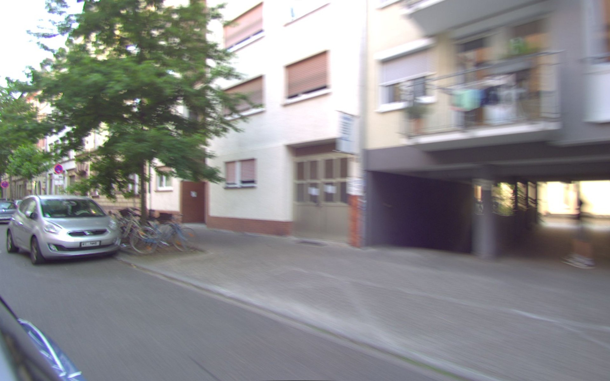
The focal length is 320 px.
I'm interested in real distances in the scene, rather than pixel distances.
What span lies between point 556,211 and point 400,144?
2160 cm

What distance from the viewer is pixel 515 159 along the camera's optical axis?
6.54 metres

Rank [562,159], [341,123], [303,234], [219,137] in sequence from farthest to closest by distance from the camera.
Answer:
[219,137] → [303,234] → [341,123] → [562,159]

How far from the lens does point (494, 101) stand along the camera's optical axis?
629 cm

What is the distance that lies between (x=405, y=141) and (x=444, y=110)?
1.44m

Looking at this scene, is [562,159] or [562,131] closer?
[562,131]

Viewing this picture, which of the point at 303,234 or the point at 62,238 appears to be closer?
the point at 62,238

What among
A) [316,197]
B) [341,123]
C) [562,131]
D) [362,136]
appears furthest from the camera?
[316,197]

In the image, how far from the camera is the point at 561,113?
17.1 feet

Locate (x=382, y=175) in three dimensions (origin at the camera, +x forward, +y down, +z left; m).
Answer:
(9.32, -0.40, -2.42)

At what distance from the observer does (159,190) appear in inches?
690

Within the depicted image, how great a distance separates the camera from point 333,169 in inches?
391

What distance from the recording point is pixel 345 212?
9544mm

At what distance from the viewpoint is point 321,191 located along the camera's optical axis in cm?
1018

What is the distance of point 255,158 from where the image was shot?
12032 millimetres

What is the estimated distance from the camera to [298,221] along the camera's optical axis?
10.9 m

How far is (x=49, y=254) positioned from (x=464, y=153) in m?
9.50

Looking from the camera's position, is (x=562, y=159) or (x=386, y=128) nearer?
(x=562, y=159)

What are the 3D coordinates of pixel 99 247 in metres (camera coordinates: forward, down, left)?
(7.52, 1.34, 4.76)

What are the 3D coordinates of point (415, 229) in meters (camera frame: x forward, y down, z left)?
(11.10, 1.36, -4.05)

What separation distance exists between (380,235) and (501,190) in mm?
22908

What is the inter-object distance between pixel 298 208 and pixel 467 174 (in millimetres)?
6075

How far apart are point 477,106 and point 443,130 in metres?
0.98
